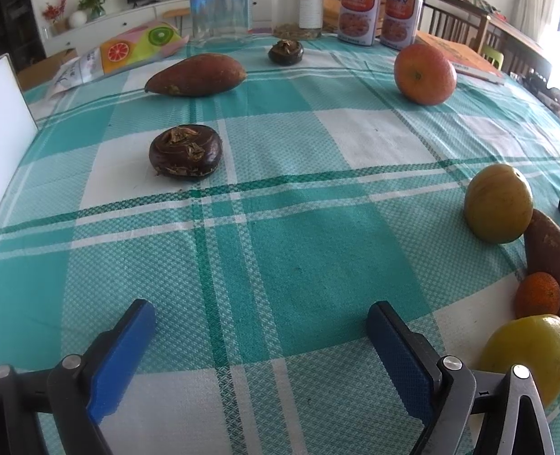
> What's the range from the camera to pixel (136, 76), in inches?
10.5 inches
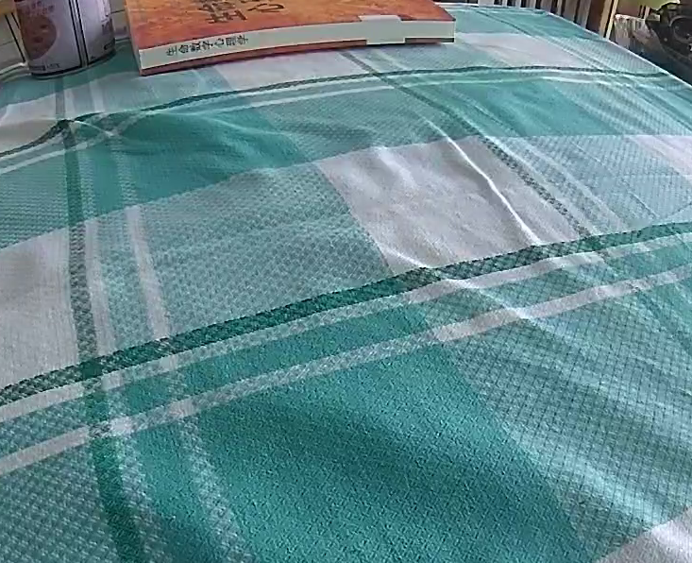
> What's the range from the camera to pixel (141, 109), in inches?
11.0 inches
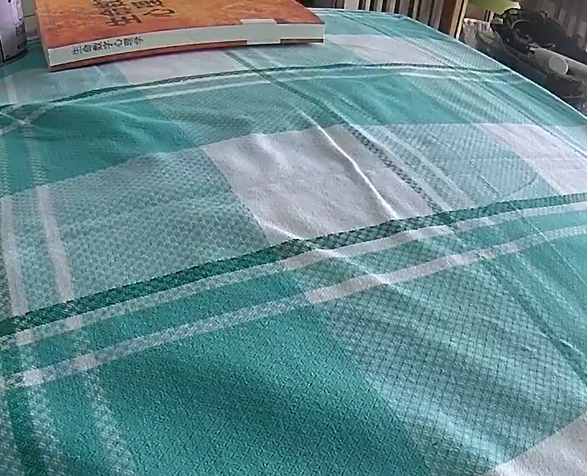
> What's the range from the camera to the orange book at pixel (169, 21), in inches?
13.2 inches
